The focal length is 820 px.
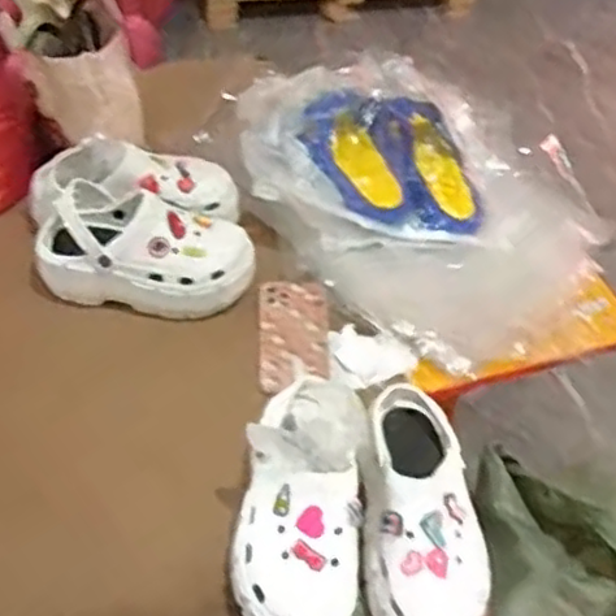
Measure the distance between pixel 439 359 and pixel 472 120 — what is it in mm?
436

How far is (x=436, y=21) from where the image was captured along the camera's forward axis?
249.8 centimetres

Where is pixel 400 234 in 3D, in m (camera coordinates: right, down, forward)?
(0.112, -0.088, 1.000)

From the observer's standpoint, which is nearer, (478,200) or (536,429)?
(478,200)

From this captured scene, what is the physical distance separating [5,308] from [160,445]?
25.1 centimetres

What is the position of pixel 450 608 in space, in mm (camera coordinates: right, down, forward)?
(121, 258, 704)

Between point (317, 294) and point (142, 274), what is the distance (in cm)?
20.4

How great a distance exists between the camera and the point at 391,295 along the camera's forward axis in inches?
39.71

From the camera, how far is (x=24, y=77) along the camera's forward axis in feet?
3.04

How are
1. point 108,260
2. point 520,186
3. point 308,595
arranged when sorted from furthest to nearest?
point 520,186
point 108,260
point 308,595

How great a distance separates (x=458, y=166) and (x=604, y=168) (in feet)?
4.35

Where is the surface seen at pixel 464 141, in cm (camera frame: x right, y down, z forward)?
(21.0, -22.4, 111.8)

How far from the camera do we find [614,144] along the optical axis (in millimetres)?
2271

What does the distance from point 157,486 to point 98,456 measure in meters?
0.08

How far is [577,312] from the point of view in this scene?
101.3 cm

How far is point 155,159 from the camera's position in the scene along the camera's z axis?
972 mm

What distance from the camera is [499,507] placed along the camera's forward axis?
3.238 ft

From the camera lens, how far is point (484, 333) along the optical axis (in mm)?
1026

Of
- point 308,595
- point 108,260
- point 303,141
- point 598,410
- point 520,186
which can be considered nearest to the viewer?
point 308,595

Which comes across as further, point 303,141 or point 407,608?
point 303,141

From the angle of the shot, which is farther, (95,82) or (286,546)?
(95,82)

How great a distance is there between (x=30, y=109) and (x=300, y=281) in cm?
37.4

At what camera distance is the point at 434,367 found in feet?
2.99
